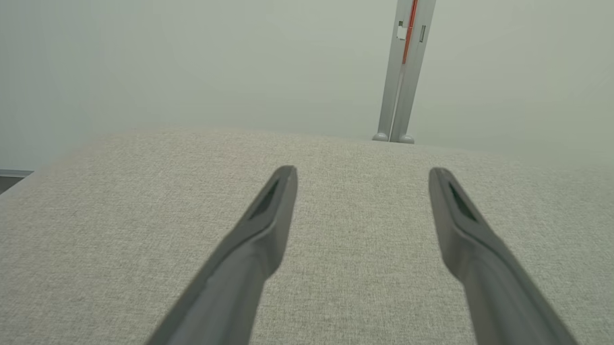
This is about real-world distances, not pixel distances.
**Question:** Now find how far pixel (432, 134) is from pixel (20, 83). A rough figure will do.
**Answer:** Approximately 962 millimetres.

**Question:** Pixel (110, 86) and pixel (489, 249): which is further from the camera?
**Answer:** Pixel (110, 86).

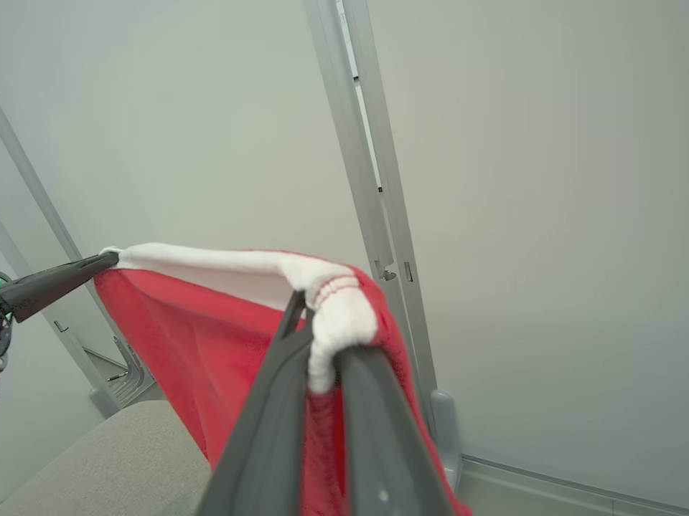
**Question:** Now find how far pixel (443, 441) is from pixel (336, 193). A rough figure will do.
**Answer:** Approximately 501 millimetres.

**Question:** Pixel (200, 158) and pixel (461, 267): which is further from the camera?
**Answer:** Pixel (200, 158).

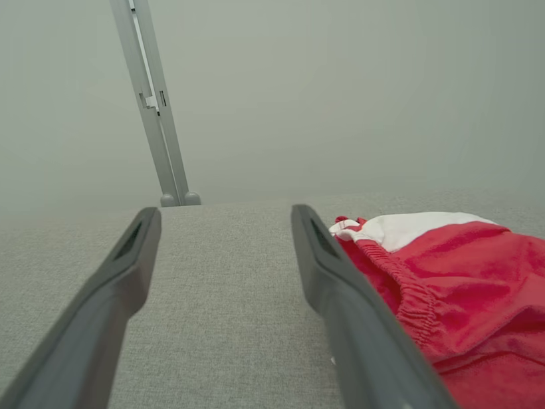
**Question:** Now find how far pixel (171, 112) is from the garment near (506, 310). A rough figure will do.
**Answer:** Approximately 702 millimetres.

**Question:** Pixel (209, 114) and pixel (510, 406): which is further from the camera?
**Answer:** Pixel (209, 114).

